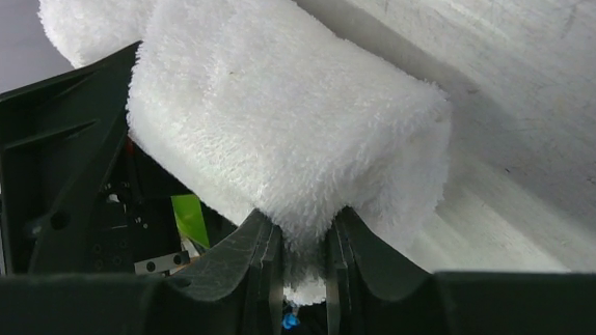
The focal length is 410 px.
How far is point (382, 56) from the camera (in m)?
0.141
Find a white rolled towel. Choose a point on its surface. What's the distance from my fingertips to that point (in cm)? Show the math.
Where the fingertips would meet: pixel (299, 199), depth ≈ 14.9 cm
White rolled towel: pixel (278, 118), depth ≈ 12.7 cm
Forward = object depth − fingertip depth = 12.7 − 14.9 = -2.2 cm
Right of the fingertips ≈ -0.6 cm
Down from the fingertips ≈ -2.8 cm
Distance = √(forward² + right² + down²) = √((-2.2)² + (-0.6)² + (-2.8)²) = 3.6 cm
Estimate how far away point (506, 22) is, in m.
0.087
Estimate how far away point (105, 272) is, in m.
0.204
